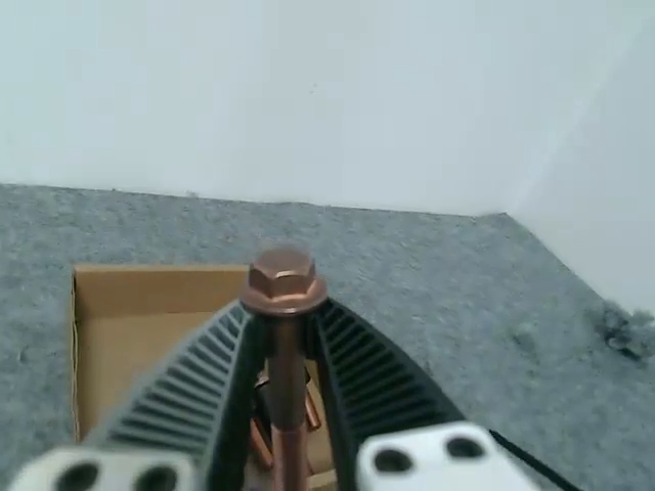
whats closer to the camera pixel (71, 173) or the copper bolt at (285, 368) The copper bolt at (285, 368) is the nearer one.
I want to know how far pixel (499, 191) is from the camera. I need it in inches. I'd estimate 27.0 in.
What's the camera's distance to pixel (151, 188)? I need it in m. About 0.425 m.
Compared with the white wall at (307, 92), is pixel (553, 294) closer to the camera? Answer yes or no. No
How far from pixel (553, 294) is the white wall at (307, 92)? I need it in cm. About 39.7 cm apart.
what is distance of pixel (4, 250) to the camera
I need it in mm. Close to 309 mm.
